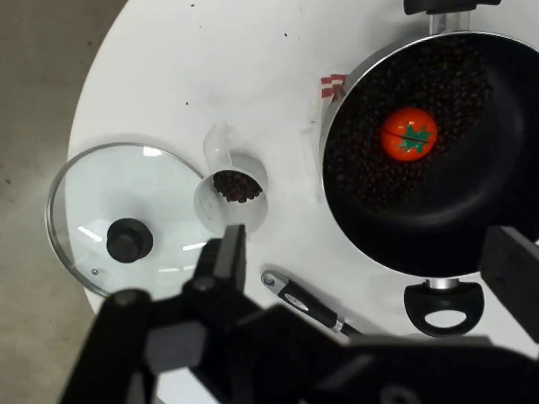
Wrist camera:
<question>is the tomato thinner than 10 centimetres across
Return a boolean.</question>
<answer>True</answer>
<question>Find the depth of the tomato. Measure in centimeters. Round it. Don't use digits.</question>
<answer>Forty-nine centimetres.</answer>
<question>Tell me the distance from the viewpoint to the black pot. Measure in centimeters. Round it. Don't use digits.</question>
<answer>Forty-four centimetres.</answer>
